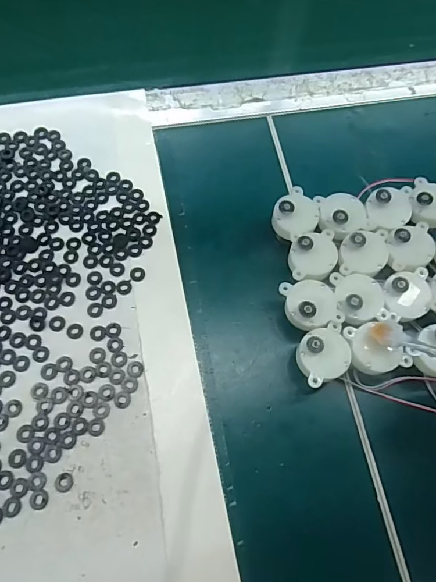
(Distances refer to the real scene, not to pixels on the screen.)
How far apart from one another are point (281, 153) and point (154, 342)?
0.610 ft

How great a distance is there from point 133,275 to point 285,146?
166 millimetres

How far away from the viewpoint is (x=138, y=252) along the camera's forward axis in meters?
0.307

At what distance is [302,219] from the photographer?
29.4 centimetres

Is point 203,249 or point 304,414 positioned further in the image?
point 203,249

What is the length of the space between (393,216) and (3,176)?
293 millimetres

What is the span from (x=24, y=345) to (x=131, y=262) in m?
0.090

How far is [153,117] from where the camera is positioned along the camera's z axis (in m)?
0.348

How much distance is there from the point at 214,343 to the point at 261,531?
11.7cm

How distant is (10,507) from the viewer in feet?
0.799

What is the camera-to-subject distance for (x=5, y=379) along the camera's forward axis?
27.0 cm

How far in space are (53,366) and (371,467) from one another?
0.698 ft

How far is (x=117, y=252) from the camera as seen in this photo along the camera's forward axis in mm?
305

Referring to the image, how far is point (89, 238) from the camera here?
30.9 cm

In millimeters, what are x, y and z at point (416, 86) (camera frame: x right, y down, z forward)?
(177, -183, 375)

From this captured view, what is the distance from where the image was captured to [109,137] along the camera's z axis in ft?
1.118

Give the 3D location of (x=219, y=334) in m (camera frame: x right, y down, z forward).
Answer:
(0.001, 0.030, 0.289)

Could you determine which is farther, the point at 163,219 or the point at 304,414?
the point at 163,219

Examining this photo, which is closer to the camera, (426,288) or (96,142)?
(426,288)

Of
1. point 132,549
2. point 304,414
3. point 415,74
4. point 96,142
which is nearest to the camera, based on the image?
point 132,549

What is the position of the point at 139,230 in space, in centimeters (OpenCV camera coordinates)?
(-5.8, -4.5, 31.1)

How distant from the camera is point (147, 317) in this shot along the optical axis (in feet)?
0.950

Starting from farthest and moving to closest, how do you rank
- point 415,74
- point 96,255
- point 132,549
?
point 415,74 → point 96,255 → point 132,549
